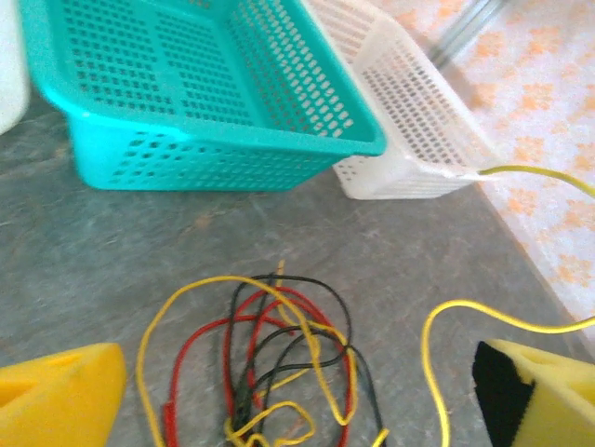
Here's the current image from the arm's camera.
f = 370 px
1. lateral delta fingertips to the teal basket at (x=214, y=95)
Options: 9.2 cm to the left | 9.2 cm to the right
9.2 cm to the left
2. how far forward along the gripper's axis is the teal basket at (x=214, y=95) relative to the finger tips
Options: 72.2 cm | 34.8 cm
34.8 cm
3. which way in the cam pic up or down so the jaws face the teal basket at (x=214, y=95)
Options: up | down
up
